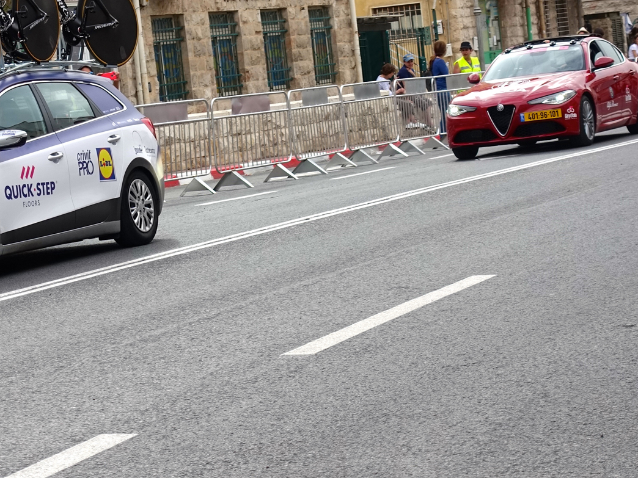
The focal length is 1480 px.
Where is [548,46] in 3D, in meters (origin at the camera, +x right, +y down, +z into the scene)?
(3.44, -2.90, 22.29)

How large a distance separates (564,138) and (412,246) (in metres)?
10.7

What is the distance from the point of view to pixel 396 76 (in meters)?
30.5

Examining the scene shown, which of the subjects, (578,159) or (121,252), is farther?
(578,159)

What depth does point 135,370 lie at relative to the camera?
706 cm

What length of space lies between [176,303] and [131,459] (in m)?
3.94

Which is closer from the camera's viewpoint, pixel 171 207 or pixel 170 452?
pixel 170 452

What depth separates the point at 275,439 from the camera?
549cm

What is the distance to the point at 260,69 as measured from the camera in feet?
108

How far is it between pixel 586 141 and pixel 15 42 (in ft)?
32.0

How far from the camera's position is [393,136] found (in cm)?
2501

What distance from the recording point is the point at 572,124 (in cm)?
2062

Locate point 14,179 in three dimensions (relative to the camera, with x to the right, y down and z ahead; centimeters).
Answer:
(-236, -46, 1143)

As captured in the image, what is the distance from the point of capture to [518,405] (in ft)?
19.0

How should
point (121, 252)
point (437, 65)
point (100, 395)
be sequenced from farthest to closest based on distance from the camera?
point (437, 65)
point (121, 252)
point (100, 395)

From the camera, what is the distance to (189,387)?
6549mm

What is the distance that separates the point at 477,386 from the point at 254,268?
464 cm

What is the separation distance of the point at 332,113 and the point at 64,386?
16828mm

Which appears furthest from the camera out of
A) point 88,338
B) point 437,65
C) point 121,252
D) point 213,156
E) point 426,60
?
point 426,60

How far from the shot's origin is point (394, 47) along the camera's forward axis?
1590 inches

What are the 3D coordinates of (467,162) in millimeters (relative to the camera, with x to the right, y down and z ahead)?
(2039, -1056, 20348)

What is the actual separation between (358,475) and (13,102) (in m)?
7.69

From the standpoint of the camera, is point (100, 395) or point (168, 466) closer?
point (168, 466)
